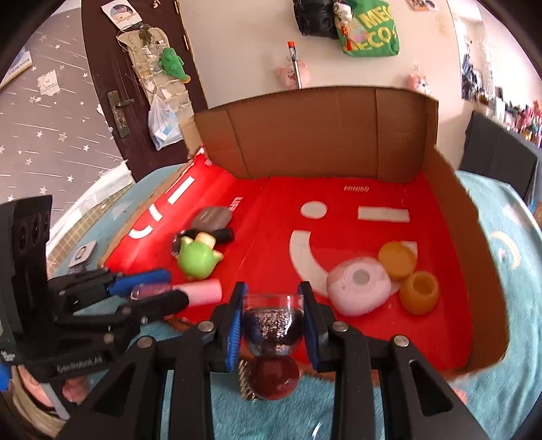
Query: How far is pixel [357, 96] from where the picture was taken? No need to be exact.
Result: 0.20 meters
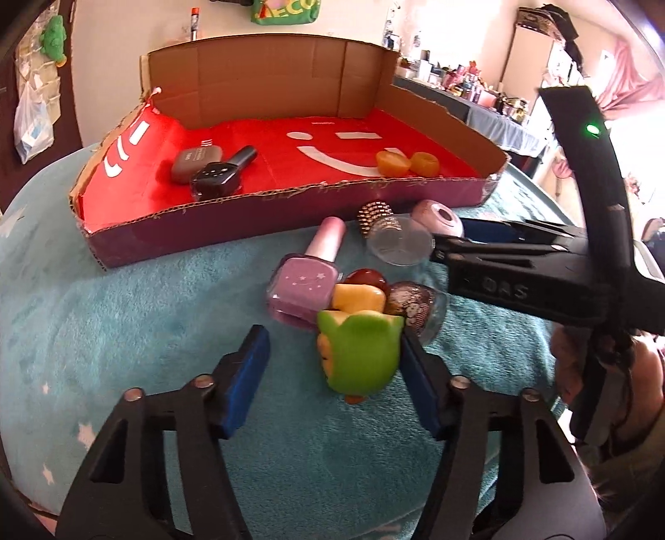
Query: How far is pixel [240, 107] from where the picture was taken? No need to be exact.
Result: 0.30 meters
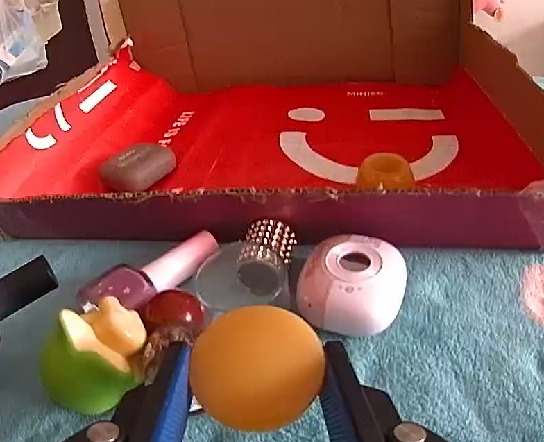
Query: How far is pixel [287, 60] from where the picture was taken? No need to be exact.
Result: 0.41 meters
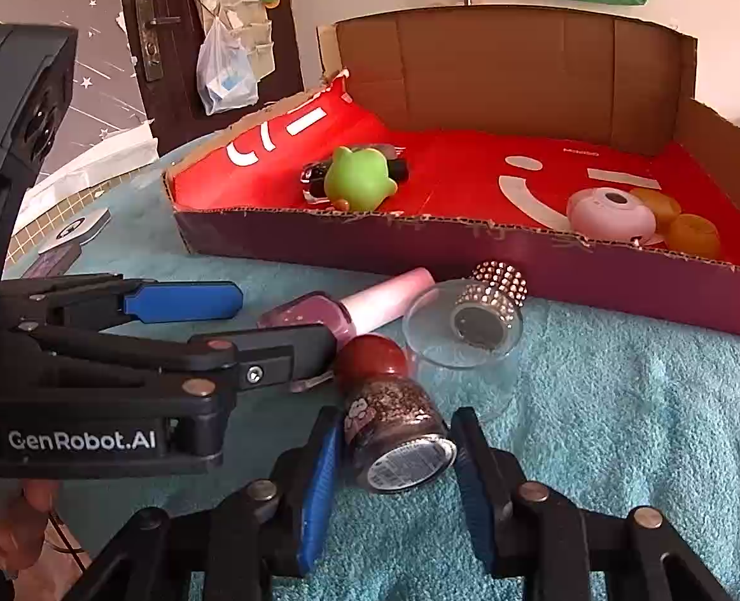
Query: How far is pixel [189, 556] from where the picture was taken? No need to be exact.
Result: 0.06 meters
